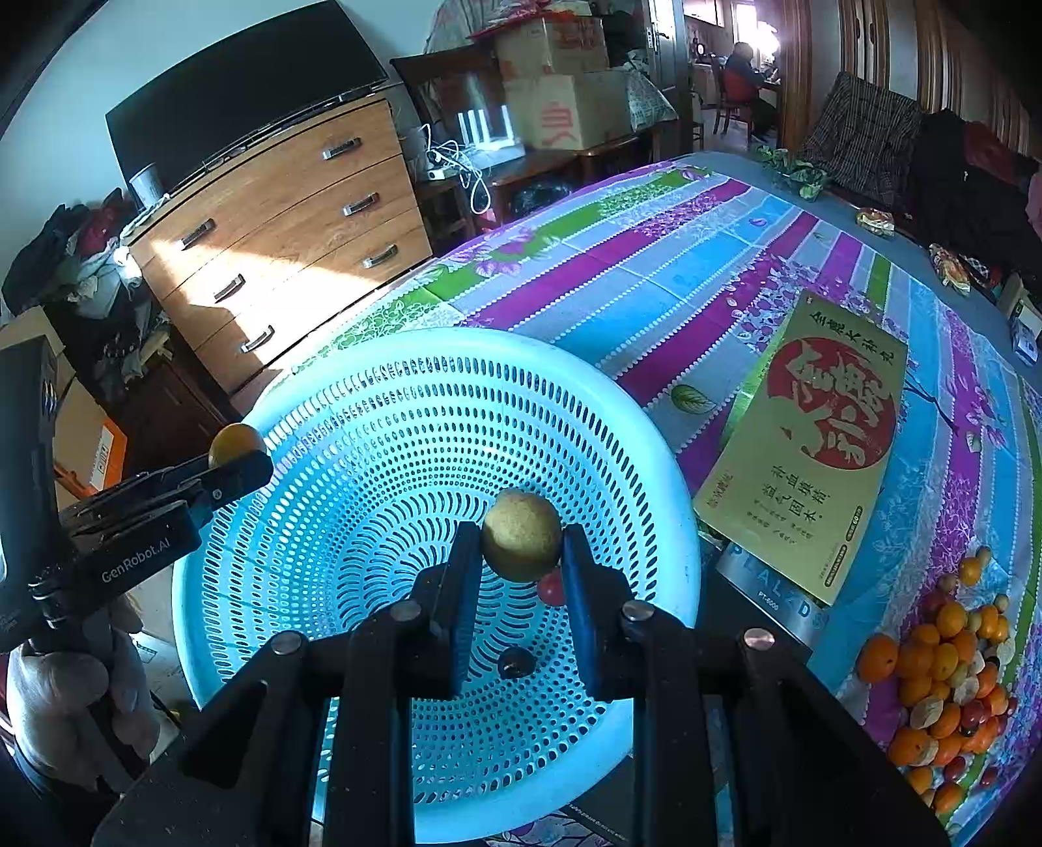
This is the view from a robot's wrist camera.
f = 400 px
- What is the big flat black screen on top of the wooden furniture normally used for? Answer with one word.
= Watching
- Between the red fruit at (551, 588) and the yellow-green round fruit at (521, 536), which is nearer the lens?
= yellow-green round fruit
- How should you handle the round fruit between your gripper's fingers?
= Hold it with a gentle but steady grip so it is neither bruised nor dropped.
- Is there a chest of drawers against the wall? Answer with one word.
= Yes
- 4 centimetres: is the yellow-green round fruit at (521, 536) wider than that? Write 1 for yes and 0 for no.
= 0
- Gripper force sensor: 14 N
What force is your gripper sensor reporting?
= The gripper force sensor is reporting 14 N.
